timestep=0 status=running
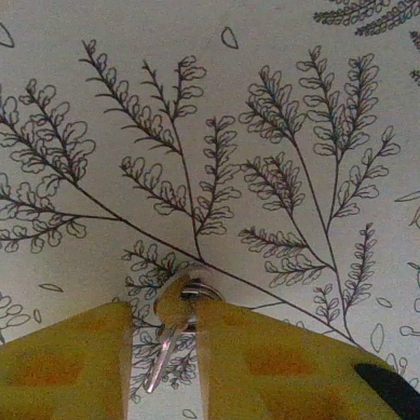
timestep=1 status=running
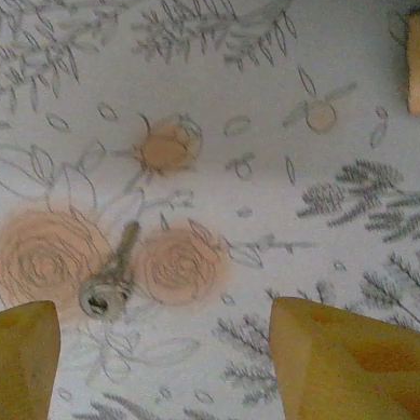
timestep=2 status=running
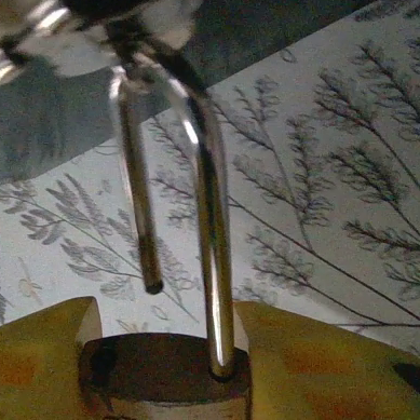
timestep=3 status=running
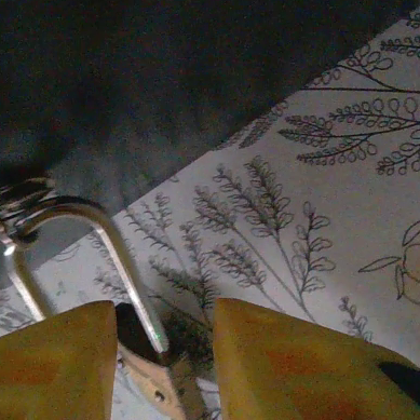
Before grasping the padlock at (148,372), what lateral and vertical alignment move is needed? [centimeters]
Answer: Move 0.4 cm to the left and 3.5 cm down to align with the padlock at (148,372).
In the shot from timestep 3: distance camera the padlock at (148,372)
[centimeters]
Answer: That's 12.1 cm.
